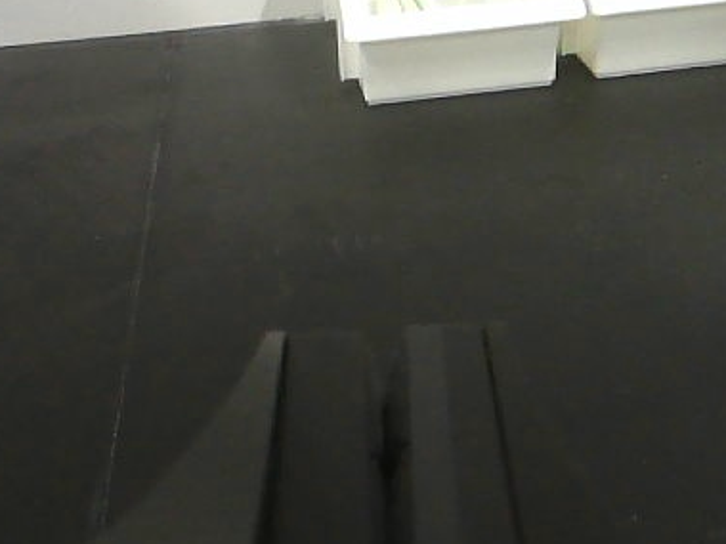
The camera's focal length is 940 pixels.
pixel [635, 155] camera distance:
54.0 cm
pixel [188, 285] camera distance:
46.4 cm
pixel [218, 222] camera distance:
51.2 cm
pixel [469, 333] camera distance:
11.0 cm
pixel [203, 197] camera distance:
53.7 cm
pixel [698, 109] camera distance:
58.2 cm
